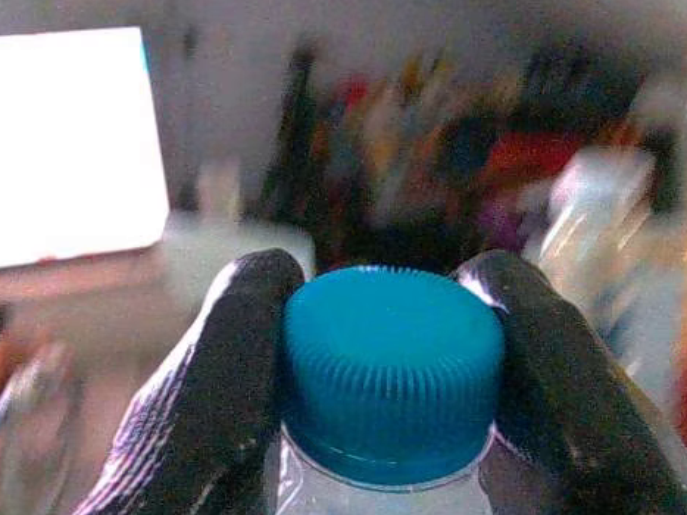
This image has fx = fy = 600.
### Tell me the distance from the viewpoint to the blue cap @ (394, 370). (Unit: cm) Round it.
~7 cm

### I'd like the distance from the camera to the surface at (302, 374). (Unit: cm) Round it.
~7 cm

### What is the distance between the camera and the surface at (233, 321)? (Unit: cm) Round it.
~7 cm

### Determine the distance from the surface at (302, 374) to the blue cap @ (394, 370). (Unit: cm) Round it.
~1 cm

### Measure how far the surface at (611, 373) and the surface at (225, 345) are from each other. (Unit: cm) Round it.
~4 cm

